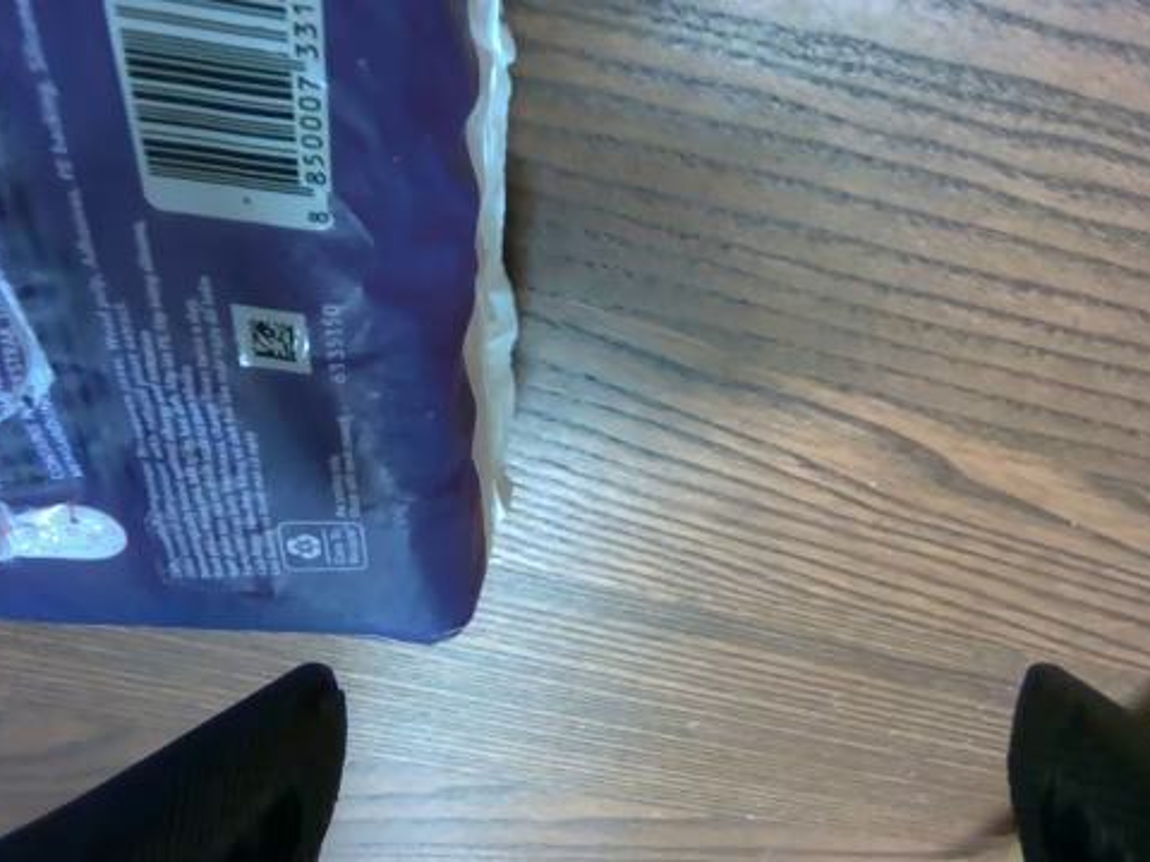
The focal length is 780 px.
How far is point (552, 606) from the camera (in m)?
0.20
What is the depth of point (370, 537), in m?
0.11
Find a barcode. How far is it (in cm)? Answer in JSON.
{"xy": [221, 58], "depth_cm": 7.3}
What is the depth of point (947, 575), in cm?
20.6
